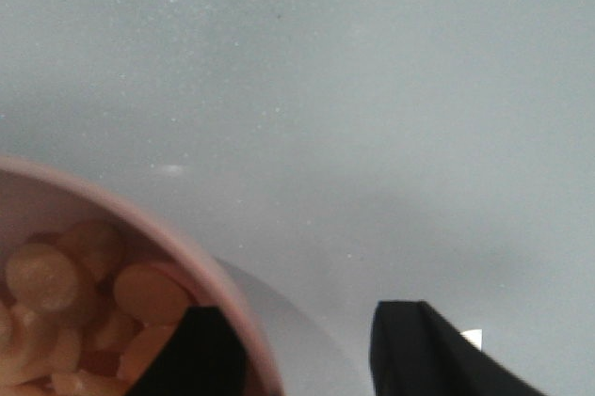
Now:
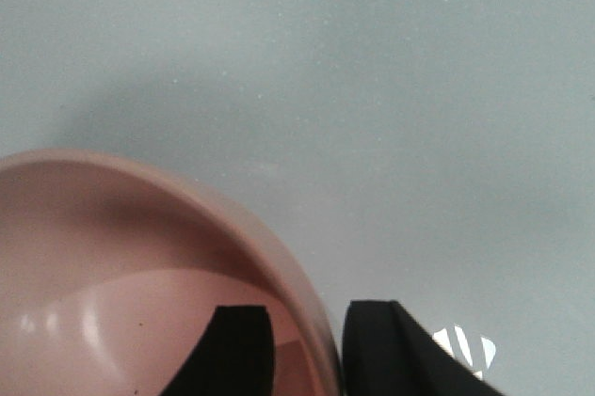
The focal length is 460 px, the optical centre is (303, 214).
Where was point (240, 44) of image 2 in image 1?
out of view
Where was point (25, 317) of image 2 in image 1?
out of view
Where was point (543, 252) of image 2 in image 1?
[287, 169]
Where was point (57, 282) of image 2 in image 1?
out of view
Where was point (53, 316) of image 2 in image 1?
out of view
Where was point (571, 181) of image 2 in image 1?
[279, 90]
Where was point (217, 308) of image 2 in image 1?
on the gripper
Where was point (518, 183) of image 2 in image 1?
[235, 111]
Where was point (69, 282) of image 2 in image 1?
out of view
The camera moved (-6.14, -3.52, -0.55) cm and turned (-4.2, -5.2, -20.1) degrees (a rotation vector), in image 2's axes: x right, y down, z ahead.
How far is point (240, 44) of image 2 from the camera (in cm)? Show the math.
Match in image 1: out of view, so can't triangulate
Depth ~ 15.8 cm
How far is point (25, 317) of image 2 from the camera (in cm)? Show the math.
Match in image 1: out of view, so can't triangulate
Depth ~ 14.6 cm
